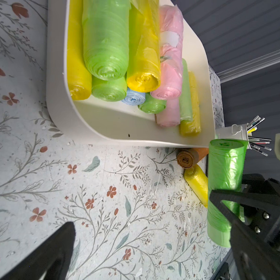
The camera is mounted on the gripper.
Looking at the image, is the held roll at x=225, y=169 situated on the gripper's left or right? right
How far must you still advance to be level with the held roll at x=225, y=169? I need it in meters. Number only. 0.096
